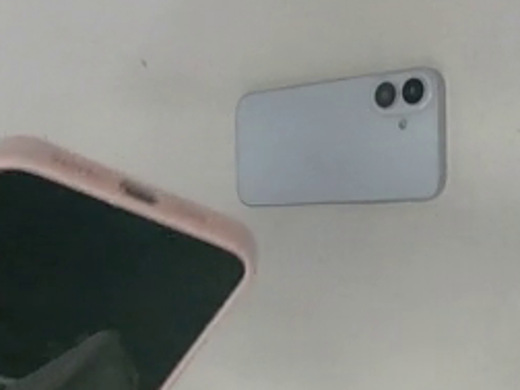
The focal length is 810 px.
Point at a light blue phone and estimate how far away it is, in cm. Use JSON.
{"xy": [341, 137], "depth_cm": 45.7}
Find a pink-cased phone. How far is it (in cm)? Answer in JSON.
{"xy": [79, 273], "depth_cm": 23.3}
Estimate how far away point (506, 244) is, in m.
0.40
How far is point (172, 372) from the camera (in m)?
0.26
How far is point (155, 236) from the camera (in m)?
0.22
